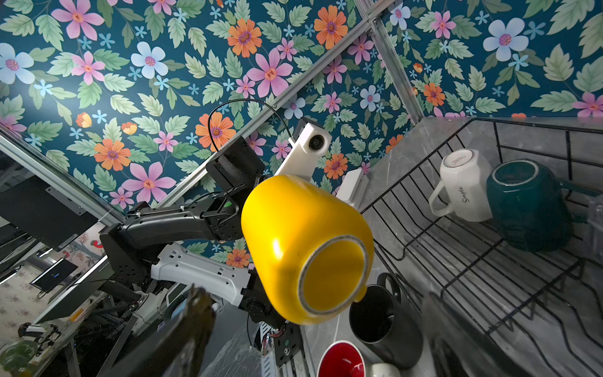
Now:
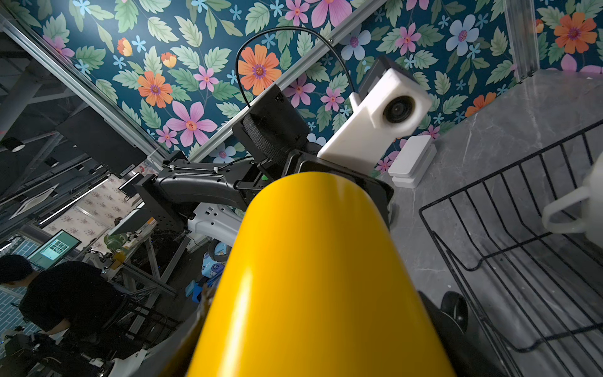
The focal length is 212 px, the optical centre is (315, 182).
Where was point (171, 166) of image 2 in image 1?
[138, 213]
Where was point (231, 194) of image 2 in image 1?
[197, 225]
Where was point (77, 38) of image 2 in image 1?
[33, 115]
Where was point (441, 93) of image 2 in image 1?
[365, 138]
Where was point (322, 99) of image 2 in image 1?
[273, 150]
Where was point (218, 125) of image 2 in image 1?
[176, 181]
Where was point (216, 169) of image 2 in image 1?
[182, 207]
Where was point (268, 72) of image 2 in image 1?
[224, 132]
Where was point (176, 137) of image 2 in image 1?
[132, 197]
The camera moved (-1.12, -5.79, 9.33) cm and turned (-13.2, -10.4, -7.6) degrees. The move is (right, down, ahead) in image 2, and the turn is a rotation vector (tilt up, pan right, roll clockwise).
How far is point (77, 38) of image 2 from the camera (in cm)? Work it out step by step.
In image 1: (33, 115)
Lens distortion: small, but non-square pixels can throw off triangulation
Estimated depth ≈ 52.6 cm
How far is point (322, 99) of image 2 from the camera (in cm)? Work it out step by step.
In image 1: (273, 150)
Lens distortion: small
With the camera's turn undone = (273, 150) rotated by (13.2, 10.4, 7.6) degrees = (319, 95)
Disparity in y = 95 − 99 = -4 px, too small to triangulate
Estimated depth ≈ 63.5 cm
